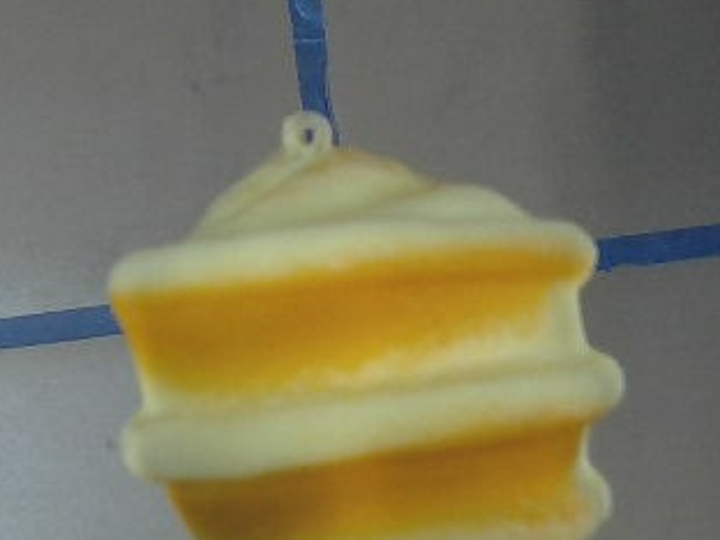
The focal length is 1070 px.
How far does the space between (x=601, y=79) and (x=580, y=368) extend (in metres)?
0.228

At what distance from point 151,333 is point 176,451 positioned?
0.045 ft

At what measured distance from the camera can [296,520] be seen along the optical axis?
0.115 meters

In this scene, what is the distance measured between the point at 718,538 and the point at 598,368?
26.5 centimetres

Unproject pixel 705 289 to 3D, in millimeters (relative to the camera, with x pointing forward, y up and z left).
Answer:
(345, -6, -108)

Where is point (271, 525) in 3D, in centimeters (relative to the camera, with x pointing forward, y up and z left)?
(11.6, -2.8, 1.0)

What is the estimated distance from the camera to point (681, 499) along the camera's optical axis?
0.356 m

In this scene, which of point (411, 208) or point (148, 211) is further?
point (148, 211)

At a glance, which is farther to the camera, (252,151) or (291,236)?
(252,151)

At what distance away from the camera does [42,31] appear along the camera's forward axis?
32.2 cm

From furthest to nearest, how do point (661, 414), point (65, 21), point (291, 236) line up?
point (661, 414), point (65, 21), point (291, 236)

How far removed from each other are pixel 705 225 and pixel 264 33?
0.149 meters

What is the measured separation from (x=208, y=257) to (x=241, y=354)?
0.037ft

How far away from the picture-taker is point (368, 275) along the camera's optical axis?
11.5 centimetres

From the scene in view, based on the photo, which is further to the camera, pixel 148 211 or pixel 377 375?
pixel 148 211

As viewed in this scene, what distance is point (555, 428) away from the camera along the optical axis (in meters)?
0.118

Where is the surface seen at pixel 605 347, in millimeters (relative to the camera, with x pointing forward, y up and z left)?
(346, -25, -78)

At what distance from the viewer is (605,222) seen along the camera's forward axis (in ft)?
1.114

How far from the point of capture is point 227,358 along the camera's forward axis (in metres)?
0.118

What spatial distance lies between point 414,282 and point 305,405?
18 mm

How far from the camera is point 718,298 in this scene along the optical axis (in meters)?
0.345

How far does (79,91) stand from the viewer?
0.325 m

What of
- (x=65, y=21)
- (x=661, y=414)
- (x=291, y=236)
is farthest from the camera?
(x=661, y=414)
